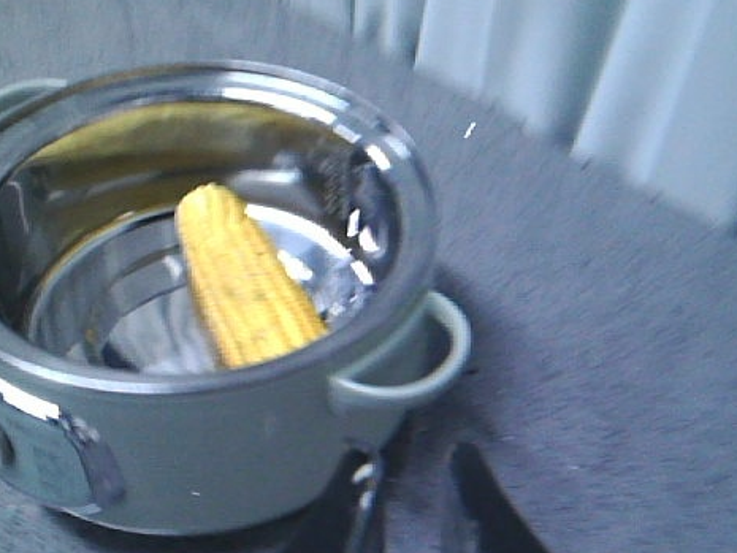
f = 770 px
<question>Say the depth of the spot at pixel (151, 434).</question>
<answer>around 31.3 cm</answer>
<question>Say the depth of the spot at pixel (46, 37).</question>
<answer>around 72.7 cm</answer>
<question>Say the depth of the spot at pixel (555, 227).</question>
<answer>around 59.0 cm</answer>
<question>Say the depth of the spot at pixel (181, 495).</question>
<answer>around 34.4 cm</answer>
